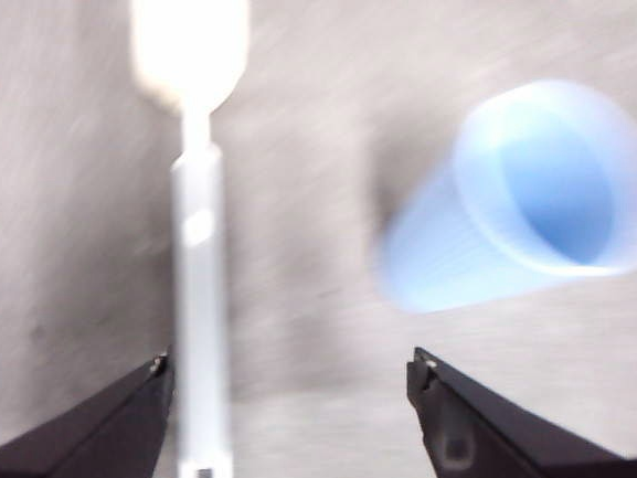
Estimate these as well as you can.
How much should the claw move across and up or down to aim at the cup at (x=517, y=211)?
1: right: 4.6 inches, up: 0.2 inches
2: left: 4.6 inches, up: 0.2 inches
Answer: 1
What distance separates the cup at (x=517, y=211) from the camera?
1: 10.4 inches
2: 18.3 inches
3: 56.0 inches
4: 32.0 inches
Answer: 1
remaining gripper advance to the brush handle at (x=199, y=332)?
1: 3.7 inches
2: 5.2 inches
Answer: 1
How should I move, left or right, to get my gripper in line with the brush handle at (x=199, y=332)?
1: right
2: left
Answer: 2
